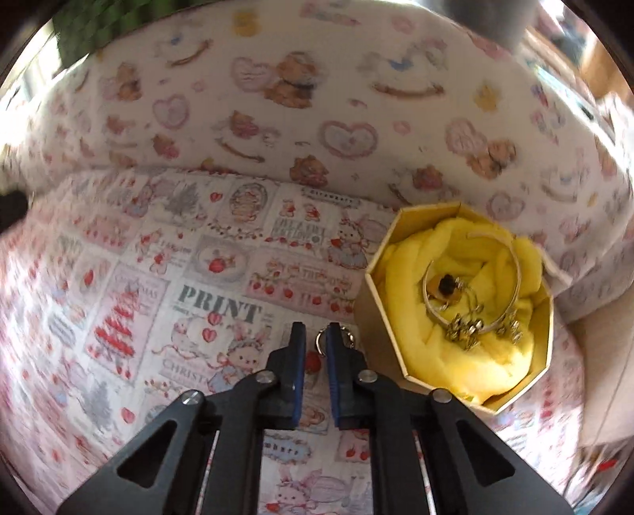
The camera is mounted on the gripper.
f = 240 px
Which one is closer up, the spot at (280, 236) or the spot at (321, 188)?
The spot at (280, 236), I think.

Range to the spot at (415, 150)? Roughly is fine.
I'd say 13 cm.

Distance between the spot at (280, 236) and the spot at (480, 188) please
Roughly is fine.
Somewhere around 15 cm.

